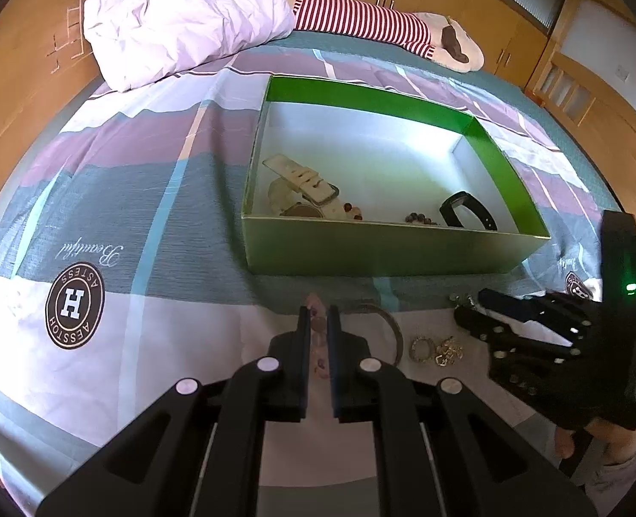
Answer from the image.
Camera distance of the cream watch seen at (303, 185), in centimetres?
17 centimetres.
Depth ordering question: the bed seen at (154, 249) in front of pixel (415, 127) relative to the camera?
Yes.
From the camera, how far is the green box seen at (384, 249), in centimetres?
18 centimetres.
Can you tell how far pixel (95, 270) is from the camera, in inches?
7 inches.
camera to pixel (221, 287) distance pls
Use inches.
7 inches.
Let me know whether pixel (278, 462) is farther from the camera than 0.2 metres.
No.
